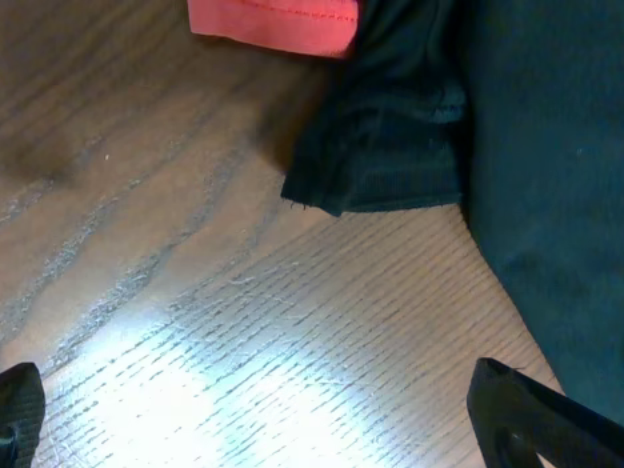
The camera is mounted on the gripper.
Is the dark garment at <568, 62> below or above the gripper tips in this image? above
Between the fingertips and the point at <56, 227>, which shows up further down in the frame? the fingertips
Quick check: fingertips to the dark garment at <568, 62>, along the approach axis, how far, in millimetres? 84 mm
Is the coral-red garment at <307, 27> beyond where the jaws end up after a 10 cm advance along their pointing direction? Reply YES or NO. NO
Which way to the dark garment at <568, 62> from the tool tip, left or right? right
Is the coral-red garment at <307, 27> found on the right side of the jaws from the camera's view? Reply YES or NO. YES
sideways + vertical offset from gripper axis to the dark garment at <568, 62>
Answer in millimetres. right: 106 mm and up: 65 mm
